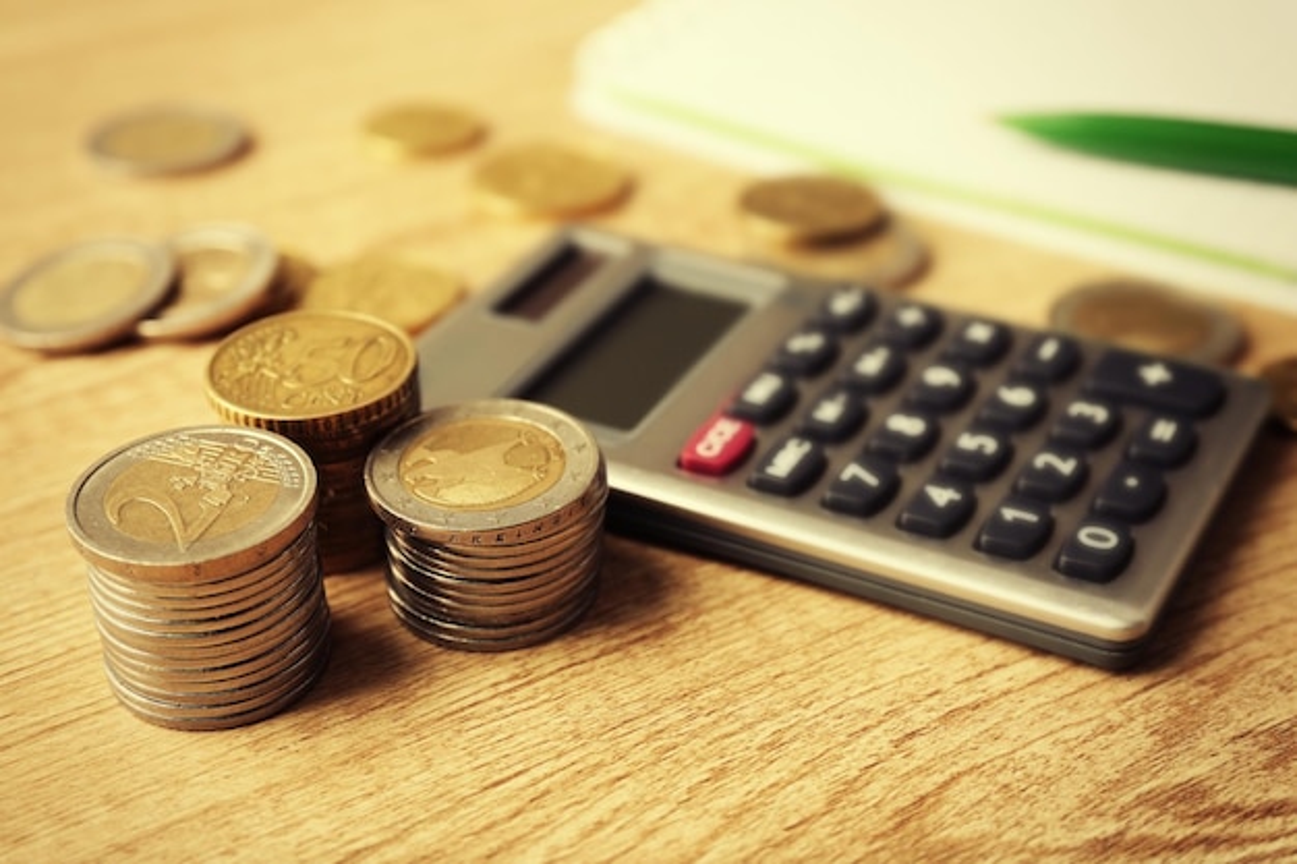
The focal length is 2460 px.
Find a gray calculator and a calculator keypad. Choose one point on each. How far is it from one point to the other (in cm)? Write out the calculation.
Gray calculator: pixel (867, 434), depth ≈ 29.7 cm
Calculator keypad: pixel (966, 429), depth ≈ 29.6 cm
Offset in the image plane ≈ 1.2 cm
Depth offset = 29.7 − 29.6 = 0.1 cm
Straight-line distance = √(offset in the image plane² + depth offset²) = √(1.2² + 0.1²) = 1.2 cm
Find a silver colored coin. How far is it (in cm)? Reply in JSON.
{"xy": [193, 504], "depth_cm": 26.0}
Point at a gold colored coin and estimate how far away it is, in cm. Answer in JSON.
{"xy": [311, 371], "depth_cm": 28.5}
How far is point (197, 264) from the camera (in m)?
0.347
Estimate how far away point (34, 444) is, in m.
0.316
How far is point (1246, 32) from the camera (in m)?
0.330
